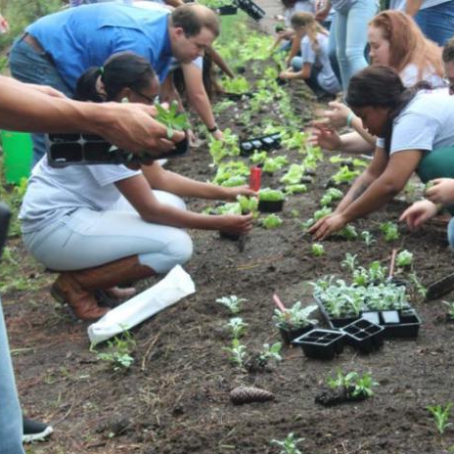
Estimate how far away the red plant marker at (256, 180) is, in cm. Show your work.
Edge pixels: (257, 165), (254, 191)
Physical size across the view: about 16.7 cm
Size in pixels = sqrt((257 - 254)^2 + (191 - 165)^2) = 26 px
Focal length: about 920 px
Distance = focal length * physical size / size in pixels = 920 * 16.7 / 26 = 590.9 cm
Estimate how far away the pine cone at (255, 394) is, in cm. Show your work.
Edge pixels: (229, 398), (273, 393)
Physical size across the view: about 18.1 cm
Size in pixels = sqrt((273 - 229)^2 + (398 - 393)^2) = 44 px
Distance = focal length * physical size / size in pixels = 920 * 18.1 / 44 = 378.5 cm
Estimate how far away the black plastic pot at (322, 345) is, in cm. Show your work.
Edge pixels: (293, 341), (344, 346)
Physical size across the view: about 22.5 cm
Size in pixels = sqrt((344 - 293)^2 + (346 - 341)^2) = 51 px
Distance = focal length * physical size / size in pixels = 920 * 22.5 / 51 = 405.9 cm
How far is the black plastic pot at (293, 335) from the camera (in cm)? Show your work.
Edge pixels: (278, 331), (314, 327)
Physical size across the view: about 16.5 cm
Size in pixels = sqrt((314 - 278)^2 + (331 - 327)^2) = 36 px
Distance = focal length * physical size / size in pixels = 920 * 16.5 / 36 = 421.7 cm
